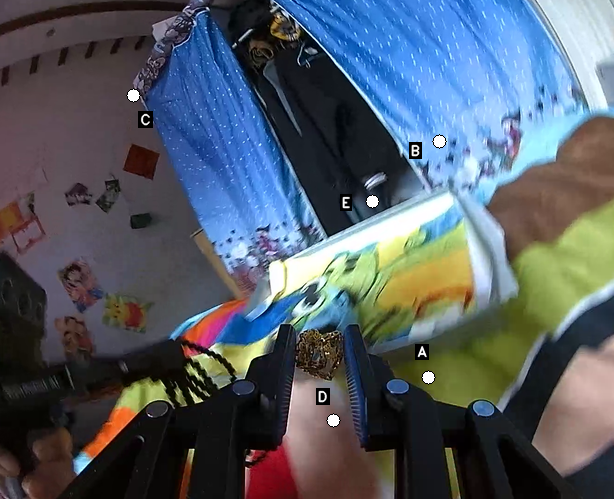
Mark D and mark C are three thousand three hundred ninety-three millimetres apart.
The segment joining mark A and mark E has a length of nine hundred forty-eight millimetres.
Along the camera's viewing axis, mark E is one thousand eighty-six millimetres out.
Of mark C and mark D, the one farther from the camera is mark C.
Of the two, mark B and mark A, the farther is mark B.
